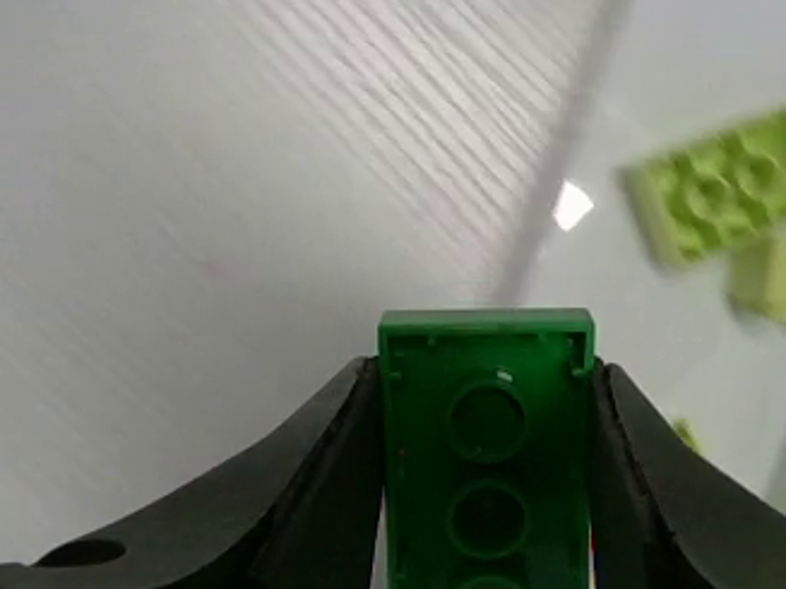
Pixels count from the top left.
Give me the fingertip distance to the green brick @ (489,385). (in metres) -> ~0.014 metres
